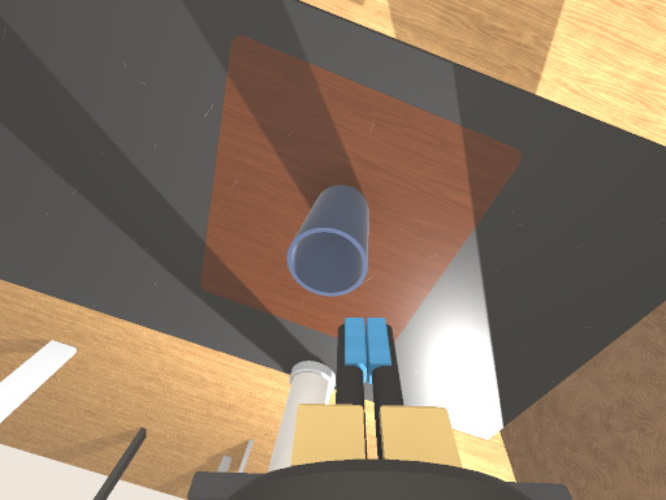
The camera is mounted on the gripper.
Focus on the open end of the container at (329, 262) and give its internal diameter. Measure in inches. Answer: 2.8 in
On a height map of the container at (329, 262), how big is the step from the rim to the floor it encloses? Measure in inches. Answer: 4.8 in
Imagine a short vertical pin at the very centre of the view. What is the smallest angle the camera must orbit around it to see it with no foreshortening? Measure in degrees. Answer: 58°
